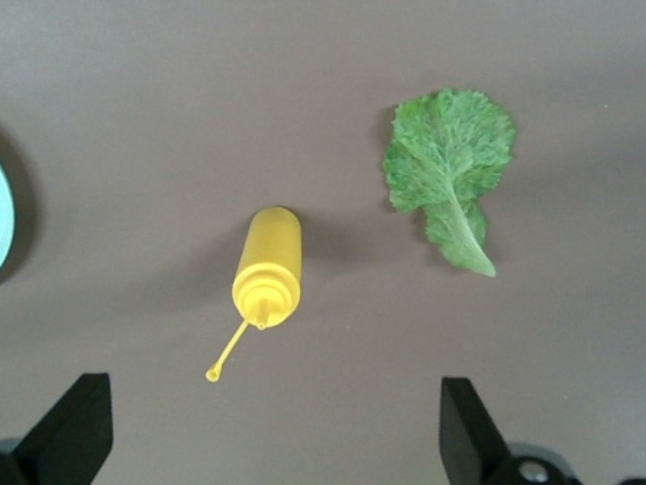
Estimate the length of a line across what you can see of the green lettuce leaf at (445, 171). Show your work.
Real span ≈ 13.8 cm
Opposite edges: (435, 243), (458, 89)
Span in pixels = √((458 − 435)² + (243 − 89)²) = 156 px
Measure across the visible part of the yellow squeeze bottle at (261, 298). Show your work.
Real span ≈ 4.5 cm
Opposite edges: (232, 290), (294, 308)
Span in pixels = √((294 − 232)² + (308 − 290)²) = 65 px
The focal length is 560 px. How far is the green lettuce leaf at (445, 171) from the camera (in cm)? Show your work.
Distance = focal length × real span ÷ span in pixels = 560 × 13.8 ÷ 156 = 49.5 cm
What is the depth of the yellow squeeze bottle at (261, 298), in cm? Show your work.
Distance = focal length × real span ÷ span in pixels = 560 × 4.5 ÷ 65 = 38.8 cm
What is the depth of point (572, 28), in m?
0.477
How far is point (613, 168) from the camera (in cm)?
51.2
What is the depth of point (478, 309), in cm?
55.3
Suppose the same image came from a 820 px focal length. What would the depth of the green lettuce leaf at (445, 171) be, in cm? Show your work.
Distance = focal length × real span ÷ span in pixels = 820 × 13.8 ÷ 156 = 72.5 cm
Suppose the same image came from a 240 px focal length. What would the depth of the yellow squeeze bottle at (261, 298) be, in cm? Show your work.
Distance = focal length × real span ÷ span in pixels = 240 × 4.5 ÷ 65 = 16.6 cm
